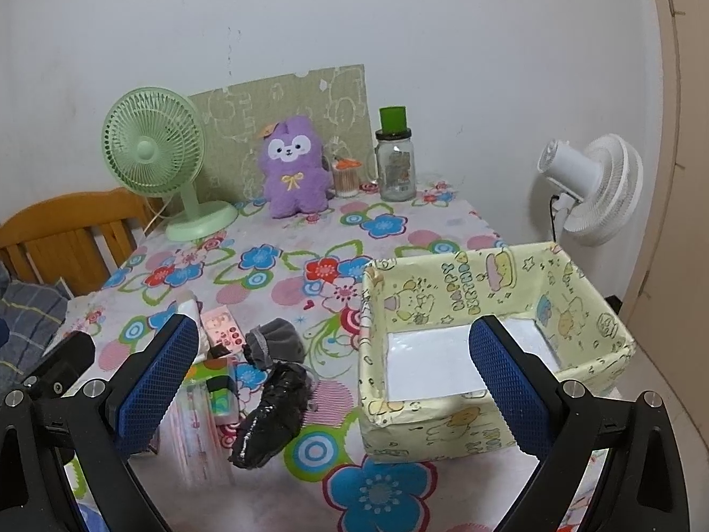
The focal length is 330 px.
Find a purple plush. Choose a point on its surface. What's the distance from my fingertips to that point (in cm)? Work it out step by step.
Where the fingertips would meet: pixel (335, 315), depth ~ 12.9 cm
Purple plush: pixel (295, 175), depth ~ 64.8 cm
Forward = object depth - fingertip depth = 64.8 - 12.9 = 51.9 cm
Right of the fingertips ~ -7.5 cm
Down from the fingertips ~ -13.4 cm
Distance = sqrt(forward**2 + right**2 + down**2) = sqrt(51.9**2 + (-7.5)**2 + (-13.4)**2) = 54.1 cm
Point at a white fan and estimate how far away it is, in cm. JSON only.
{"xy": [598, 179], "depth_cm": 57.7}
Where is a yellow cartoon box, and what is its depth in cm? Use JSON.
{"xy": [532, 286], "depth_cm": 28.6}
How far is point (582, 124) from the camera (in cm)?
71.4
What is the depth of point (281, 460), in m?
0.22
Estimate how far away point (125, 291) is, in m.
0.48
